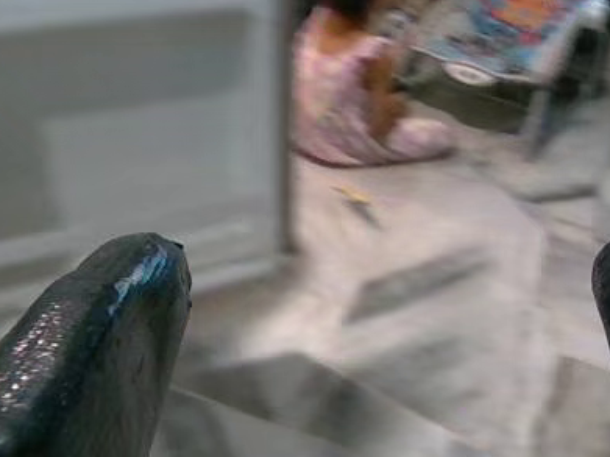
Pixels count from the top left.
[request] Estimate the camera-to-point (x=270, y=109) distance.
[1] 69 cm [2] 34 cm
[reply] [1] 69 cm
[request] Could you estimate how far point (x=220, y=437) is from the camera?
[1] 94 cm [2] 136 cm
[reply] [1] 94 cm
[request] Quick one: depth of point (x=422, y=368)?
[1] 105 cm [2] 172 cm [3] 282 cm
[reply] [1] 105 cm
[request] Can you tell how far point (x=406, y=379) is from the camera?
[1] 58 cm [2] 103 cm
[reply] [2] 103 cm
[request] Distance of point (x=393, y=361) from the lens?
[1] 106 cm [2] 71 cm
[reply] [1] 106 cm
